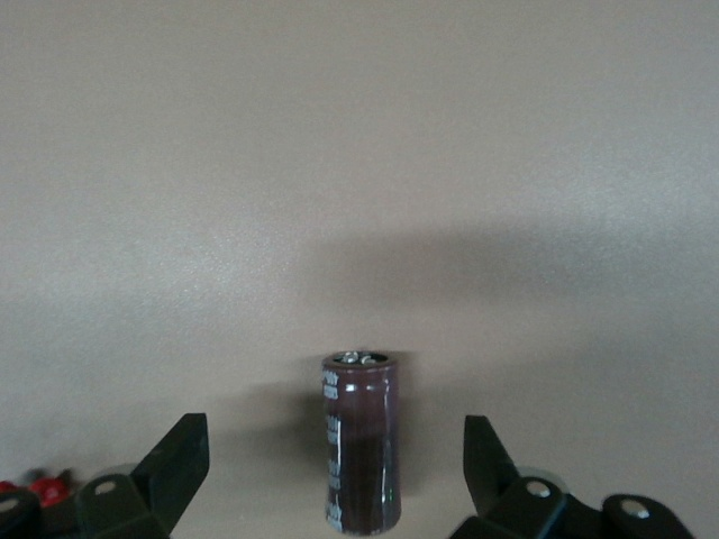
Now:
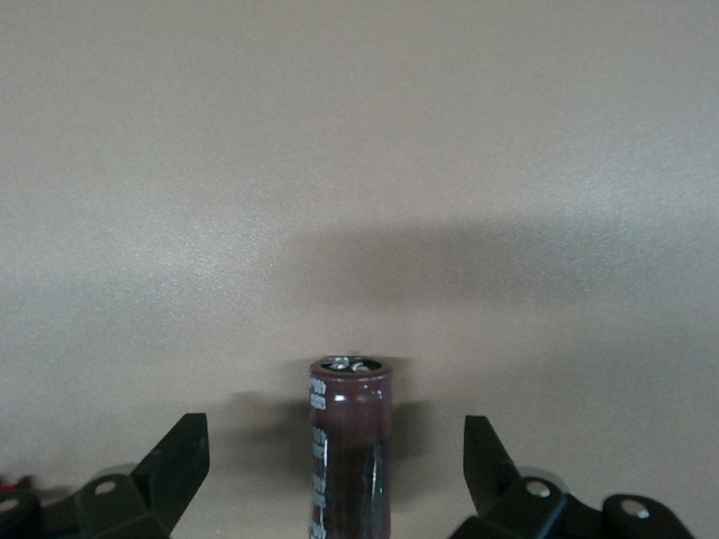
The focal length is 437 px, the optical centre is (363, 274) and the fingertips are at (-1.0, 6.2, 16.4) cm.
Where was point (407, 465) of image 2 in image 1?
[415, 451]
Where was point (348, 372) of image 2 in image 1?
[358, 364]
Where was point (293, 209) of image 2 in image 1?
[303, 218]
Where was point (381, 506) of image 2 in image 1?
[391, 489]
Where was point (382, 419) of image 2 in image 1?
[390, 407]
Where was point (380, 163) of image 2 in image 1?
[381, 173]
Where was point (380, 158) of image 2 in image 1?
[381, 168]
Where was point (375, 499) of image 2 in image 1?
[386, 481]
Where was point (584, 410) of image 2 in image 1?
[579, 396]
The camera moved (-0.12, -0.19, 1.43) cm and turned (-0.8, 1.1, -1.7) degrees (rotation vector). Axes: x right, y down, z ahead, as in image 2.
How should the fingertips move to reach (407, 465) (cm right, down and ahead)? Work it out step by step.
In image 1: (415, 451)
Lens distortion: small
With the camera's turn undone = (415, 451) rotated by (0.8, -1.1, 1.7) degrees = (401, 445)
Parallax in y = 445 - 465 = -20 px
Pixels from centre = 445 - 274 = 171 px
Depth = (focal length * move down - pixels from centre * move ahead) / parallax = (437 * (-0.19) - 171 * 1.43) / (-20) = (-83.03 - 244.53) / (-20) = -327.56 / (-20) = 16.4 cm
Right of the camera = (x - centre x) * depth / focal length = (407 - 363) * 16.4 / 437 = 1.7 cm
Down from the camera = (y - centre y) * depth / focal length = (465 - 274) * 16.4 / 437 = 7.2 cm
From the fingertips = (right, down, depth) - fingertips = (1.7, 7.2, 16.4) - (-1.0, 6.2, 16.4) = (2.7, 1.0, 0.0) cm
If I closed now, would that point be between the fingertips? maybe
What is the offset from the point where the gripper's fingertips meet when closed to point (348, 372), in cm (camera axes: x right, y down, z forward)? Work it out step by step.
In image 1: (358, 364)
Lens distortion: small
With the camera's turn undone = (358, 364) rotated by (0.8, -1.1, 1.7) degrees = (347, 357)
Parallax in y = 357 - 372 = -15 px
Pixels from centre = 357 - 274 = 83 px
Depth = (focal length * move down - pixels from centre * move ahead) / parallax = (437 * (-0.19) - 83 * 1.43) / (-15) = (-83.03 - 118.69) / (-15) = -201.72 / (-15) = 13.4 cm
Right of the camera = (x - centre x) * depth / focal length = (348 - 363) * 13.4 / 437 = -0.5 cm
Down from the camera = (y - centre y) * depth / focal length = (372 - 274) * 13.4 / 437 = 3.0 cm
From the fingertips = (right, down, depth) - fingertips = (-0.5, 3.0, 13.4) - (-1.0, 6.2, 16.4) = (0.5, -3.2, -3.0) cm
If I closed now, would that point be between the fingertips? no
